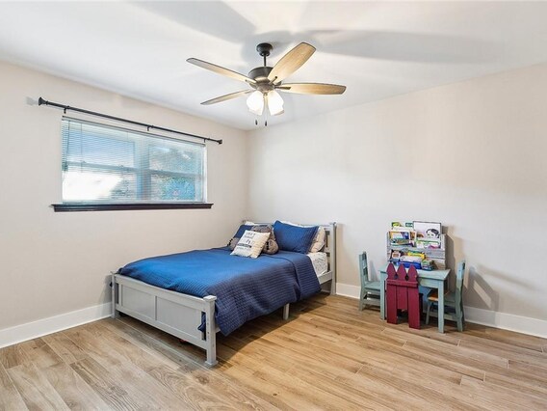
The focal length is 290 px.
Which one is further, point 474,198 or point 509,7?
point 474,198

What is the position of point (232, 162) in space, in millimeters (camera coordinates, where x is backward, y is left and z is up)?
(-4632, 648, 675)

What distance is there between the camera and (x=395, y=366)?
7.09ft

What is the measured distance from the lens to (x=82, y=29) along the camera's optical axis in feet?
6.69

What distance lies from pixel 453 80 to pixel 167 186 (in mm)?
3410

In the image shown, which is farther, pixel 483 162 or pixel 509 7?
pixel 483 162

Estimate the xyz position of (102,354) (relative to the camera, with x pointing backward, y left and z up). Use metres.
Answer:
(-2.32, 1.36, -1.18)

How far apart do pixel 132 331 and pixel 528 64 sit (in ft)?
14.2

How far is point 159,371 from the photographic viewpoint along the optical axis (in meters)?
2.10

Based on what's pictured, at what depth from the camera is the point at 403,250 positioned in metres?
3.21

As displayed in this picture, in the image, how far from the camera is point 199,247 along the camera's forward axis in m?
4.08

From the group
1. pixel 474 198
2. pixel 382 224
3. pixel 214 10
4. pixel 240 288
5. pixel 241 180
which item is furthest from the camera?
pixel 241 180

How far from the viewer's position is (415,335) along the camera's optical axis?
267cm

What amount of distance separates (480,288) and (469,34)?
7.44ft

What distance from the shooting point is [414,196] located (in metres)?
3.29

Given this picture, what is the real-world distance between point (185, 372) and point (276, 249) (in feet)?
5.90

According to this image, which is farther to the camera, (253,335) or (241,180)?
(241,180)

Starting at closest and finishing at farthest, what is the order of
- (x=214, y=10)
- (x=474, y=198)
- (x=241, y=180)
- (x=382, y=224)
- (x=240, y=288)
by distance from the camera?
(x=214, y=10) < (x=240, y=288) < (x=474, y=198) < (x=382, y=224) < (x=241, y=180)

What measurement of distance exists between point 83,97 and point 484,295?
14.5 feet

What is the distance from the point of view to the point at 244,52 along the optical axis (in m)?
2.36

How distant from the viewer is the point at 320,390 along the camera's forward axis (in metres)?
1.89

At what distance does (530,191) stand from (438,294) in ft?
4.06

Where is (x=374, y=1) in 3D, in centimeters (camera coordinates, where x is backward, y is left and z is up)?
(-179, -61, 123)
